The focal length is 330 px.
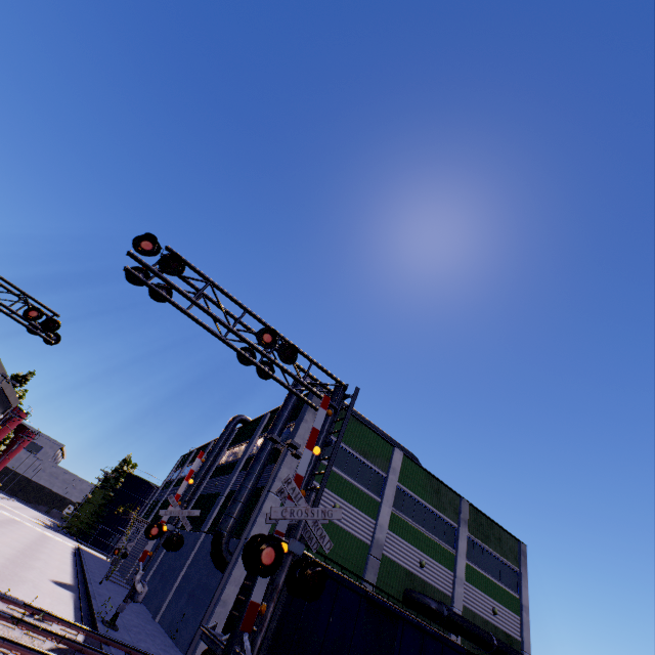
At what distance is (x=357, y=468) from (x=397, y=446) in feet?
17.1

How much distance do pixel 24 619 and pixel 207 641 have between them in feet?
20.3

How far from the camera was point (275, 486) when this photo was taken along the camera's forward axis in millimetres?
19094

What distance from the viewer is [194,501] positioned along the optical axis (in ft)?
99.1

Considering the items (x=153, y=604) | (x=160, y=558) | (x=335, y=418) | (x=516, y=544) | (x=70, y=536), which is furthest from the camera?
(x=70, y=536)

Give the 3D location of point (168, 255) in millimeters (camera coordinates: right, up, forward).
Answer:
(-4362, 1978, 8977)

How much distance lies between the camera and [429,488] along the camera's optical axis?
85.6 ft

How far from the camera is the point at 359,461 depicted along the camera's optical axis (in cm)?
2355

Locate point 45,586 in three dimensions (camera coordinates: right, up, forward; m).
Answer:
(-13.95, -12.84, 16.20)

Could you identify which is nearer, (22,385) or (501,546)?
(501,546)

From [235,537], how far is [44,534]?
37552mm

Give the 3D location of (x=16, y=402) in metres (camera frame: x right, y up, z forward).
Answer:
(-44.49, -10.77, 46.91)

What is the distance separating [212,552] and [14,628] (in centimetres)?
900

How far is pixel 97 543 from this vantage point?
187 ft

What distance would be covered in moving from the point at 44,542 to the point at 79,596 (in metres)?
21.0

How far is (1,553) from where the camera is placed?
60.8 ft

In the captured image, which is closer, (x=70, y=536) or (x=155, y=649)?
(x=155, y=649)

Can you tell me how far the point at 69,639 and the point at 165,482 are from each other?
151 ft

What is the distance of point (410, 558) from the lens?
73.9ft

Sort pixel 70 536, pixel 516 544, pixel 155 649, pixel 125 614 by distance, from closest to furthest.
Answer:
pixel 155 649 < pixel 125 614 < pixel 516 544 < pixel 70 536

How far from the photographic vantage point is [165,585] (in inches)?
888

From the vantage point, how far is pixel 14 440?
235 feet

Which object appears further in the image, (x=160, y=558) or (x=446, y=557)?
(x=160, y=558)
